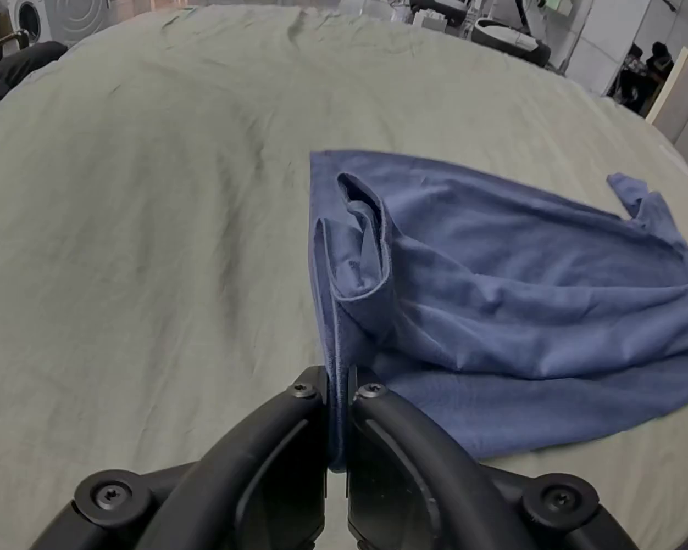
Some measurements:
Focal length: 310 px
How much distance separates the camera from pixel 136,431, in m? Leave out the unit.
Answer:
0.140
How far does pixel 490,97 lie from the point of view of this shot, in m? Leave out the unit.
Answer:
0.440
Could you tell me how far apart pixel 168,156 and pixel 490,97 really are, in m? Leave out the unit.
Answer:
0.500
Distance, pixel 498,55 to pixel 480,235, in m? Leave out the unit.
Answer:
0.781
